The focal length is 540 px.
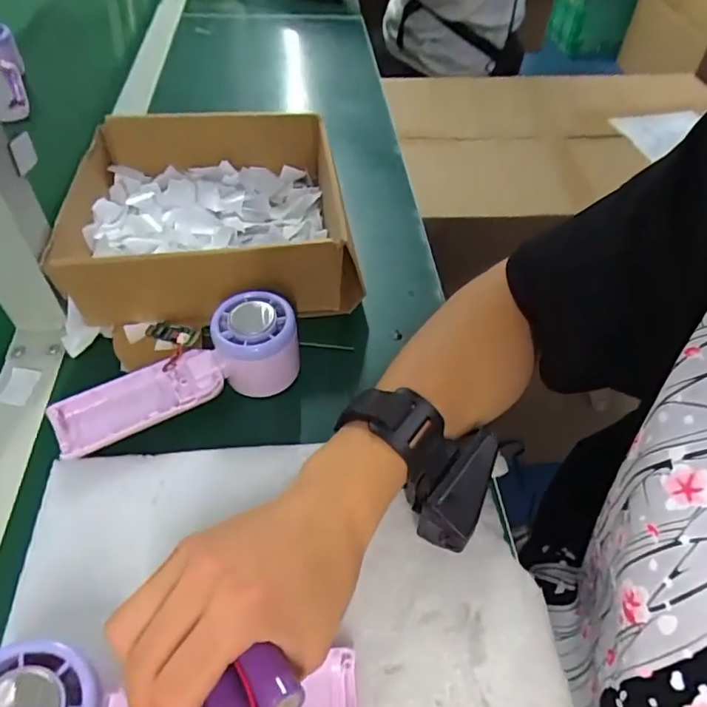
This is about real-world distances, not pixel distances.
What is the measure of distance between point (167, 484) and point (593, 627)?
0.841ft

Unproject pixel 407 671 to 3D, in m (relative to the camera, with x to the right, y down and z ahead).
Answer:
(0.027, 0.160, 0.272)

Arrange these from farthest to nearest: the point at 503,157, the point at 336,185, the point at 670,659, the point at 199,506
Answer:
the point at 503,157 → the point at 336,185 → the point at 199,506 → the point at 670,659

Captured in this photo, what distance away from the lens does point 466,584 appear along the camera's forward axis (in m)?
0.30

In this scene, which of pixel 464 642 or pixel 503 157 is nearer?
pixel 464 642

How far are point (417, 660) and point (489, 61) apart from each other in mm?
1185

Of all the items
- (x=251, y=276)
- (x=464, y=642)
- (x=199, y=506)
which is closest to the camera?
(x=464, y=642)

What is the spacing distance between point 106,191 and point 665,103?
3.224 ft

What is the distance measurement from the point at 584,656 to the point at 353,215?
0.39 m

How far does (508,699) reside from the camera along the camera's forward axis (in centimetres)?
26.1

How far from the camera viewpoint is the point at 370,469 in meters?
0.28

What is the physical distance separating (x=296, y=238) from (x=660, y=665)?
38.7cm

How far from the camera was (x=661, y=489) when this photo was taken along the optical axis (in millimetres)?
228

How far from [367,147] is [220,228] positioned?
24.0 centimetres

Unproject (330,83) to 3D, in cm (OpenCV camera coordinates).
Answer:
(-3.1, -35.9, 71.8)

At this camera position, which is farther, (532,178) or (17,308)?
(532,178)

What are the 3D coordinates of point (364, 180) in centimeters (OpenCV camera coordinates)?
(1.1, -18.2, 57.0)

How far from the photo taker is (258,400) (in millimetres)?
384

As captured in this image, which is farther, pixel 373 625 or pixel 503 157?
pixel 503 157

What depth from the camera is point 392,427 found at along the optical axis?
0.962ft

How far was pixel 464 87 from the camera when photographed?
89.2cm

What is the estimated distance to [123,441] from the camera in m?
0.34

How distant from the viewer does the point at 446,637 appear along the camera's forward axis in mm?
282
